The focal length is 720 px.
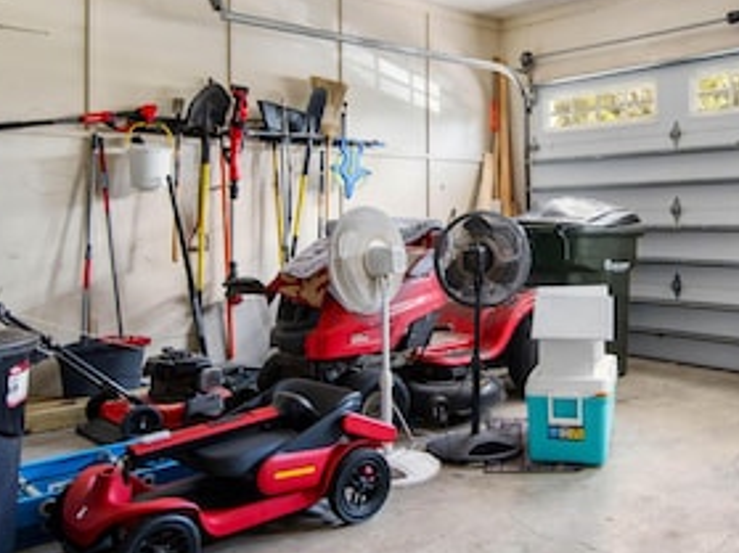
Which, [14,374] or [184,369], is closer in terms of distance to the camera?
[14,374]

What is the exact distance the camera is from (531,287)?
15.9ft

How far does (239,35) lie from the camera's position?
5434 millimetres

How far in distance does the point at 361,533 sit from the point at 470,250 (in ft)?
4.48

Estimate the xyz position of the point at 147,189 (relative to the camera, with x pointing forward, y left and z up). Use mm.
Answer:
(4837, 1318, 560)

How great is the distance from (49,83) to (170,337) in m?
1.77

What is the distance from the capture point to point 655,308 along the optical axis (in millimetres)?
5504

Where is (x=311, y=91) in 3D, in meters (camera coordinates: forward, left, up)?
(5.72, 0.40, 1.45)

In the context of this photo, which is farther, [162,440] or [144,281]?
[144,281]

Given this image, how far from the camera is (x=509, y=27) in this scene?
6.83m

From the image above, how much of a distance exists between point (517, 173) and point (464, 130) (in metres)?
0.67

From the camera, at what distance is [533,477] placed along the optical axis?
10.6 ft

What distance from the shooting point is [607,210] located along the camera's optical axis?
193 inches

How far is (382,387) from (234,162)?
2418 mm

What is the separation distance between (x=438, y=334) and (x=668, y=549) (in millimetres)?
2391

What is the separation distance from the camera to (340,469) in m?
2.81

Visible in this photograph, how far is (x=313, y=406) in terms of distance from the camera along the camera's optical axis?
2895 millimetres

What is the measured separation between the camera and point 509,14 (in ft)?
22.0

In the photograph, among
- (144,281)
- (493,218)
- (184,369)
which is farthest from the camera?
(144,281)

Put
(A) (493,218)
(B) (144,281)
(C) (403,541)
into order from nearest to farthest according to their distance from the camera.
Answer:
(C) (403,541)
(A) (493,218)
(B) (144,281)

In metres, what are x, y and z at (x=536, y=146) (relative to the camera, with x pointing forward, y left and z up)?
(6.63, -1.61, 1.24)

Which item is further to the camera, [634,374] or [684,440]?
[634,374]

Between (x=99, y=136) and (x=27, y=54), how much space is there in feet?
1.95
